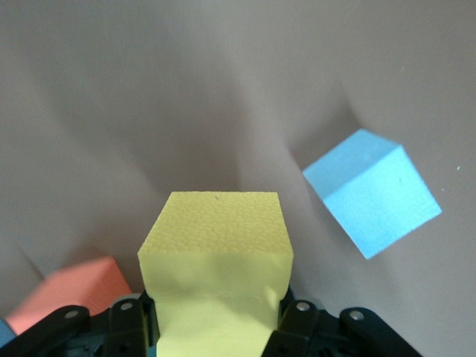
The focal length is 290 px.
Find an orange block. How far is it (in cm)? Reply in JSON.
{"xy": [91, 284], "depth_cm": 23.4}
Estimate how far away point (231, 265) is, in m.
0.113
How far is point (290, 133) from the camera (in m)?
0.234
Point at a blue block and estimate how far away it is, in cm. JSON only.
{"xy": [370, 186], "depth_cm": 18.4}
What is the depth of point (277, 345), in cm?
8.5
